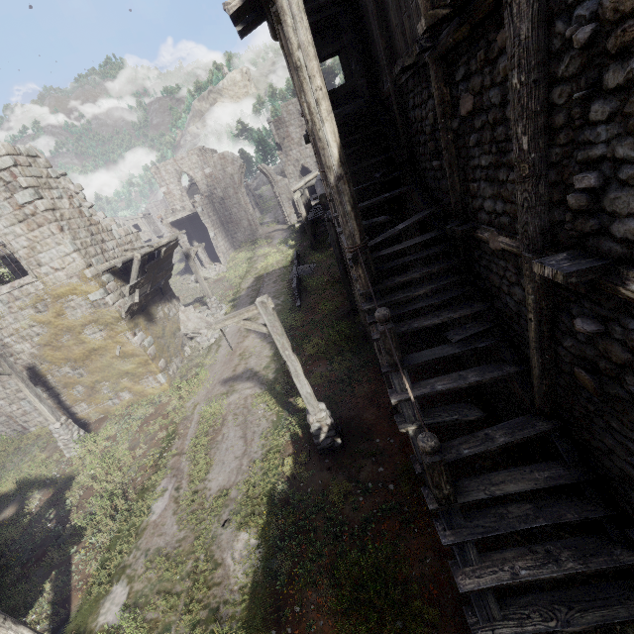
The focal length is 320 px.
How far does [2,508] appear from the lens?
1295 cm

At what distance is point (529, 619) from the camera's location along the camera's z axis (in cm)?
412

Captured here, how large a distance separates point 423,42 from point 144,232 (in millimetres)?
40631

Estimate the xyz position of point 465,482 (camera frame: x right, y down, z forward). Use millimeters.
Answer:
(2320, 2599, 4965)

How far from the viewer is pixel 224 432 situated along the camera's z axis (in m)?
11.2

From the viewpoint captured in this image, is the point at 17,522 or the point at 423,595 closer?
the point at 423,595

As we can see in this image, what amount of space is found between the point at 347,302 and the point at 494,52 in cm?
1302

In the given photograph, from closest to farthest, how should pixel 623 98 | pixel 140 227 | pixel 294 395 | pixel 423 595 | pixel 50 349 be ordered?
pixel 623 98 < pixel 423 595 < pixel 294 395 < pixel 50 349 < pixel 140 227

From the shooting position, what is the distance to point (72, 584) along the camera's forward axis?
28.2ft

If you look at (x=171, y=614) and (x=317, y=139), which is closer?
(x=317, y=139)

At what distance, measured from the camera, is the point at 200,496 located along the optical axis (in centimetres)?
917

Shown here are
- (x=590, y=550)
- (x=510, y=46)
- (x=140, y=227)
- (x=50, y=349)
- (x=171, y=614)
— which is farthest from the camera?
(x=140, y=227)

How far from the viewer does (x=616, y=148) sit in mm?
2631

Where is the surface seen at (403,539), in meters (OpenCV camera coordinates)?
(1.76, 4.52, 6.45)

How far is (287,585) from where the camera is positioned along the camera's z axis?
6500mm

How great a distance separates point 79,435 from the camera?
13.7 m

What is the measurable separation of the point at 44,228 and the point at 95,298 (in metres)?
3.13

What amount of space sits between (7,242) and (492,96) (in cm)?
1646

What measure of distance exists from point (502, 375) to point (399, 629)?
4.44m

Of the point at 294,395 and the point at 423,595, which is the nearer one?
the point at 423,595

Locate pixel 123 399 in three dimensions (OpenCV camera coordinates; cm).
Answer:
(-949, 405, 1553)

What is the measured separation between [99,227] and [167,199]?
2220 cm

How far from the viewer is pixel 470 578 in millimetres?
4410
